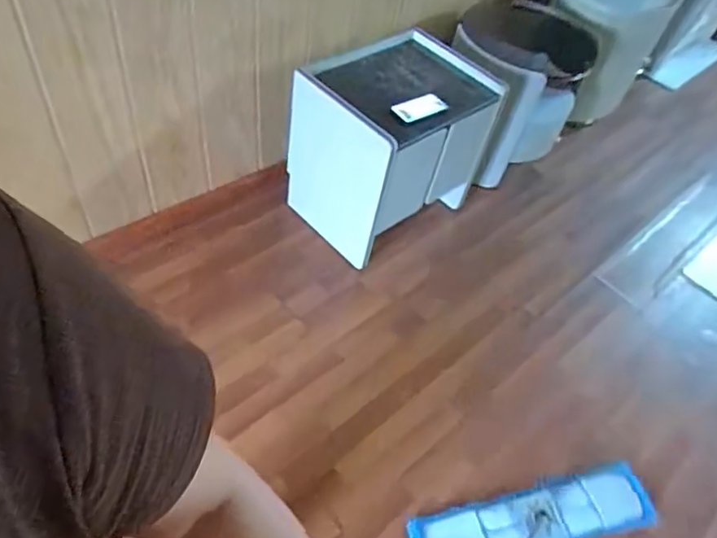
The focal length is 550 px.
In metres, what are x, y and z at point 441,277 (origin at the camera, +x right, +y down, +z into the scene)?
(0.260, 0.028, 1.741)

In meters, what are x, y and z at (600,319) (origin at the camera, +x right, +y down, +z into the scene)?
(0.743, 0.158, 1.717)

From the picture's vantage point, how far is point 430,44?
5.605ft

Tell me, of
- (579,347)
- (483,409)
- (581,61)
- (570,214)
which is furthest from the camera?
(581,61)

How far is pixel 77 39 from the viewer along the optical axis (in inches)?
47.44

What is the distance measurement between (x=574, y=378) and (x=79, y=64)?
1.519 m

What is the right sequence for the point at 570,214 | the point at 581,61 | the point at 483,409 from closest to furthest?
the point at 483,409
the point at 570,214
the point at 581,61

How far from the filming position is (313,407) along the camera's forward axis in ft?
4.667

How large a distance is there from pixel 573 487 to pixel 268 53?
137.6 centimetres

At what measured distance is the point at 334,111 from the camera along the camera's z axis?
1.445 meters

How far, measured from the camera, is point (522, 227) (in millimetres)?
1904

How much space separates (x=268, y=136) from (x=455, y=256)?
80.7 centimetres

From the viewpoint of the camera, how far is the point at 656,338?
5.480ft

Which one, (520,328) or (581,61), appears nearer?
(520,328)

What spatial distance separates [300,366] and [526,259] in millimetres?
836

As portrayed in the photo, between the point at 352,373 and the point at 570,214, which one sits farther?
the point at 570,214

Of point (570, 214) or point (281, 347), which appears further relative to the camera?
point (570, 214)

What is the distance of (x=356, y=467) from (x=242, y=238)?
80.0cm

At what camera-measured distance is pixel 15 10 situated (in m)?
1.049

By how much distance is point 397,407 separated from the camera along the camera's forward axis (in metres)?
1.468

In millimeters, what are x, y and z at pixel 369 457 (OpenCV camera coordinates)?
(27, 474, 1370)

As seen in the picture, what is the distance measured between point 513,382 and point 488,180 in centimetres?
78.4

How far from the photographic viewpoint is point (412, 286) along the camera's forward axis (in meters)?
1.708
